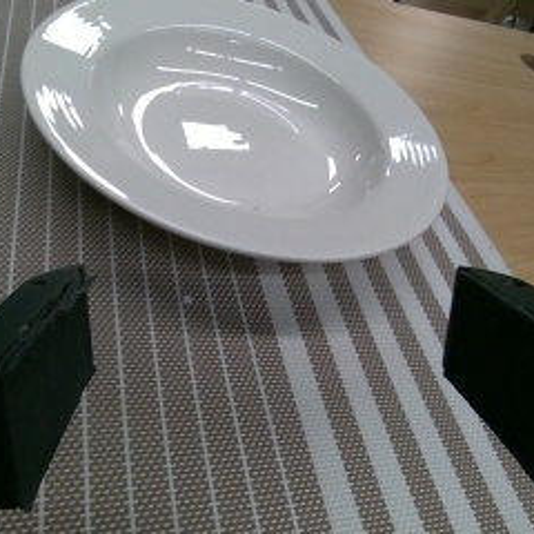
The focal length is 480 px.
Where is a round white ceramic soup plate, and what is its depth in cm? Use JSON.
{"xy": [232, 125], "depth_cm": 27.2}
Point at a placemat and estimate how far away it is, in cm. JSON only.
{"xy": [274, 417], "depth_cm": 17.3}
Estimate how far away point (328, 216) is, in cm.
20.6
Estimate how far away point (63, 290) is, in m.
0.084
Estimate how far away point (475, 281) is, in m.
0.085
